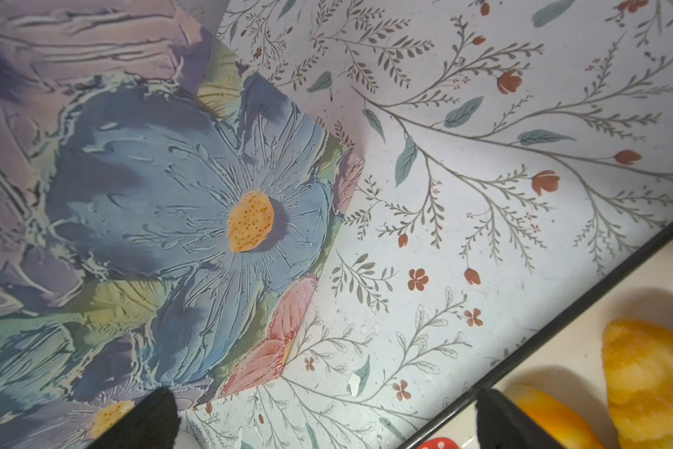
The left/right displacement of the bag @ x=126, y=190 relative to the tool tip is 8 centimeters to the left.
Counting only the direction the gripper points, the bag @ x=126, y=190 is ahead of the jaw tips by 6 centimeters.
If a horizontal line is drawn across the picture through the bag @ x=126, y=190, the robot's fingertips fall below it.
